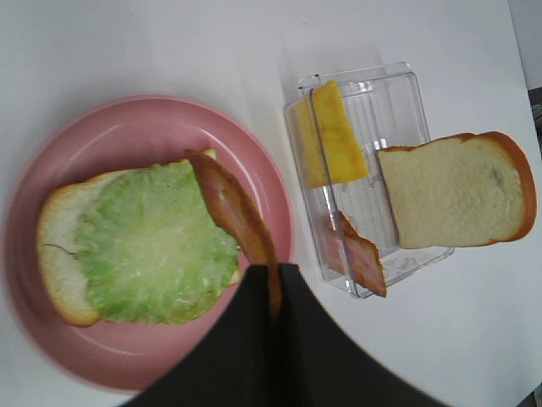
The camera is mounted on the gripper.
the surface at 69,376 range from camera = 261 mm
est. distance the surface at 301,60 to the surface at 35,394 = 345 mm
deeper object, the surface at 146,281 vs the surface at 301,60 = The surface at 301,60
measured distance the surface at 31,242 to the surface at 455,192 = 339 mm
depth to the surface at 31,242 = 274 mm
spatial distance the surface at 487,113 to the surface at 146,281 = 474 mm
